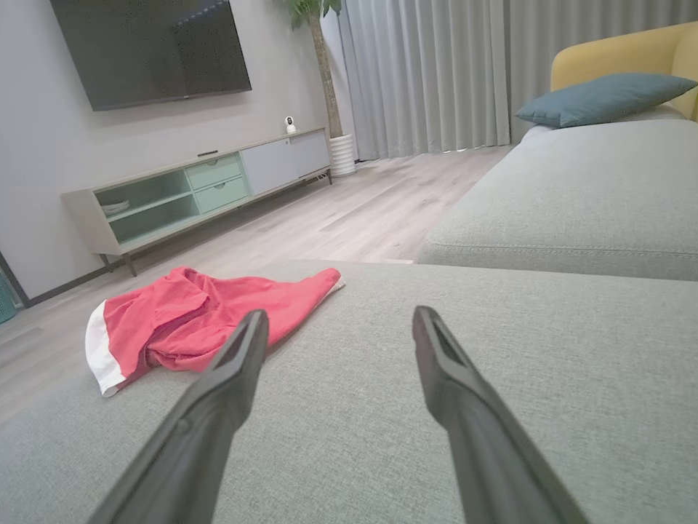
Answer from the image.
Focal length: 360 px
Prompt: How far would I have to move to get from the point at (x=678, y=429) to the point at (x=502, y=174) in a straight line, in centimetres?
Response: It's about 79.1 centimetres.

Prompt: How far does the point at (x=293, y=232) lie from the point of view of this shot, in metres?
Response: 2.115 metres, roughly.

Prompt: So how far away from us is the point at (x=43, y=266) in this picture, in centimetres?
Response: It's roughly 184.5 centimetres from the lens.

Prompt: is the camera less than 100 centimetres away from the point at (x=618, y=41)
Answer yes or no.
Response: No

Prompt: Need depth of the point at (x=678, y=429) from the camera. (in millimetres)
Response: I'd estimate 186 millimetres.

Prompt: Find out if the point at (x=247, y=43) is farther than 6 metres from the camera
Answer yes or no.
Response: No

